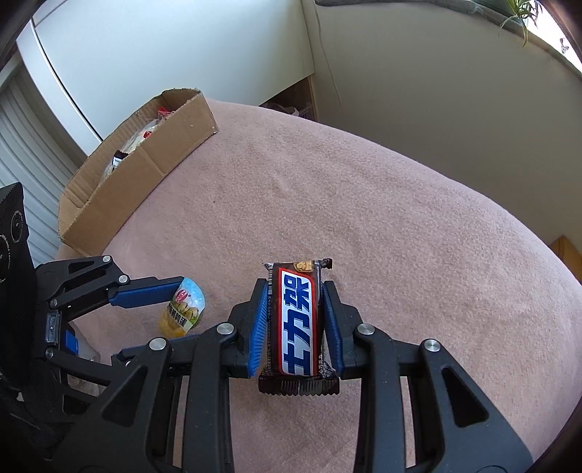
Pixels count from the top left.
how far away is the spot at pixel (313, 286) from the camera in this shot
10.8 cm
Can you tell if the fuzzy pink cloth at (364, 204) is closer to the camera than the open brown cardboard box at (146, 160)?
Yes
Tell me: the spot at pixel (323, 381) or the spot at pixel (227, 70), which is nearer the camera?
The spot at pixel (323, 381)
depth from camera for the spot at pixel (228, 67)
40.6 cm
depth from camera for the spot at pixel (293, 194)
18.7 cm
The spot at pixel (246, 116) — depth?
27.2 cm
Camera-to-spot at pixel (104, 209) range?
18.7 cm
